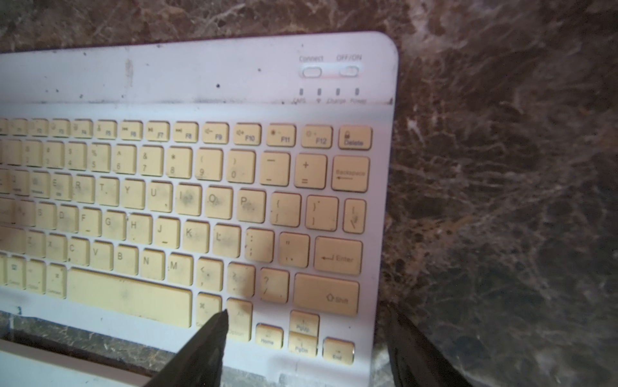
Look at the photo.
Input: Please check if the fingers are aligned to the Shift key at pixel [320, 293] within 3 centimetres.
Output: Yep.
